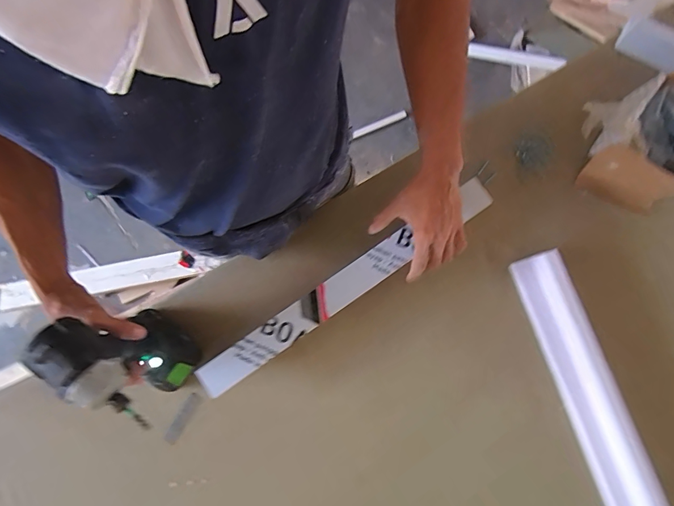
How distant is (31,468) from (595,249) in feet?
3.19

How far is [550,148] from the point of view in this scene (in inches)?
26.42

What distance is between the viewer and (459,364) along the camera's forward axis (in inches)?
25.60

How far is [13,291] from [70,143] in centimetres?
138.9

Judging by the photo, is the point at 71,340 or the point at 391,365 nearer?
the point at 71,340

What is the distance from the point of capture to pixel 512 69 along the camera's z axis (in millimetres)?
1501

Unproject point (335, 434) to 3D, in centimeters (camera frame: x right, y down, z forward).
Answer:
(-0.3, 28.2, 64.7)

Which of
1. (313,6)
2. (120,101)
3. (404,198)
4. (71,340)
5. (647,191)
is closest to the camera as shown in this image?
(120,101)

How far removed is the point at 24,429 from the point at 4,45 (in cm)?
72.3

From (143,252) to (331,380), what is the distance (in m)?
1.02

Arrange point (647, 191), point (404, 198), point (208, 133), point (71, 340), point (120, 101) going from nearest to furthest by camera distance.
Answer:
1. point (120, 101)
2. point (208, 133)
3. point (71, 340)
4. point (404, 198)
5. point (647, 191)

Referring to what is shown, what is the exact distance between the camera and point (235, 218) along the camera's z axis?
0.47 m

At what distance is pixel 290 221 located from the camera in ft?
1.93

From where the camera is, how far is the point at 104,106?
10.39 inches

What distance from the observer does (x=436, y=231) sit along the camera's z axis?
21.45 inches

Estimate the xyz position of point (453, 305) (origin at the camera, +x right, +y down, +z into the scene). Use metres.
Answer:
(0.188, 0.084, 0.670)

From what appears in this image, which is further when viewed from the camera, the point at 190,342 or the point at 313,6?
the point at 190,342

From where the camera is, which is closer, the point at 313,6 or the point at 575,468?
the point at 313,6

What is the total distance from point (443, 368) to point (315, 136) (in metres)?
0.42

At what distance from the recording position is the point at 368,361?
0.67 m

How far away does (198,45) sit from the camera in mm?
248

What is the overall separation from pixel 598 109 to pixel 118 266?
1.37m

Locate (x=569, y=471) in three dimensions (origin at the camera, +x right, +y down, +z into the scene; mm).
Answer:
(326, 307, 584)
